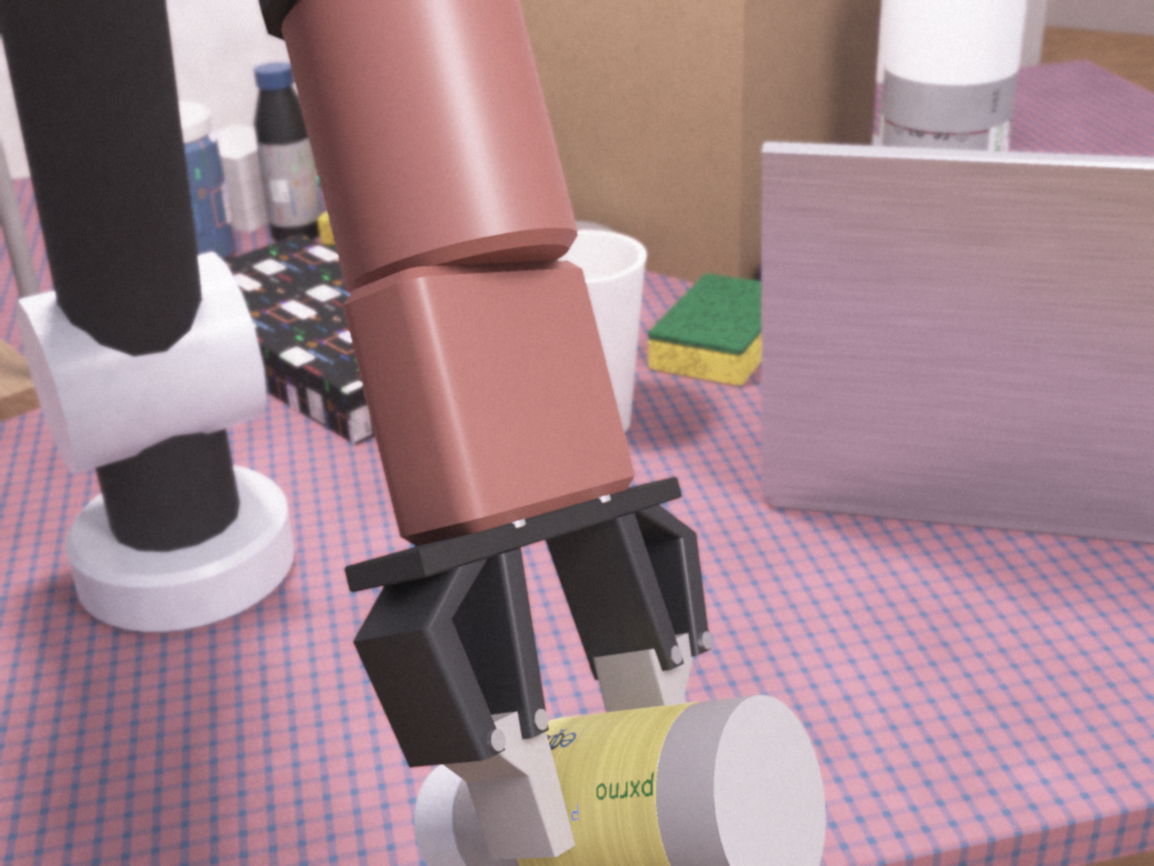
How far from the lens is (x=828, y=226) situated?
653 mm

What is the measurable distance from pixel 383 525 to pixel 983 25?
0.496 metres

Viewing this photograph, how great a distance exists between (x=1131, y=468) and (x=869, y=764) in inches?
8.66

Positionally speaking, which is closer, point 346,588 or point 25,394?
point 346,588

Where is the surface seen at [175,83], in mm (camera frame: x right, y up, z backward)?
(-168, 146, -589)

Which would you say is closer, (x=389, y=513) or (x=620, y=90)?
(x=389, y=513)

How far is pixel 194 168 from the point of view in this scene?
3.458ft

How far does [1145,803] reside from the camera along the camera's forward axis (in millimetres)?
580

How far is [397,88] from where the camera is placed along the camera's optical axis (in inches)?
12.31

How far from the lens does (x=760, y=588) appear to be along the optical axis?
716mm

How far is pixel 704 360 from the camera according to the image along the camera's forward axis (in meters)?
0.900

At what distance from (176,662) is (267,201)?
0.535 metres

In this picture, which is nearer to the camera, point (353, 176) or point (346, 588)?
point (353, 176)

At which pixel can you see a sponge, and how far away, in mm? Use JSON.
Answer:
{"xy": [711, 331], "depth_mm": 906}

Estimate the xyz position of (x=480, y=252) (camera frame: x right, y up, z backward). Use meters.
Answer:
(-0.022, 0.040, -0.315)

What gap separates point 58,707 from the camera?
2.159ft

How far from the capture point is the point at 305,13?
1.054ft

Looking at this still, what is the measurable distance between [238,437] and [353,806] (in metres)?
0.335
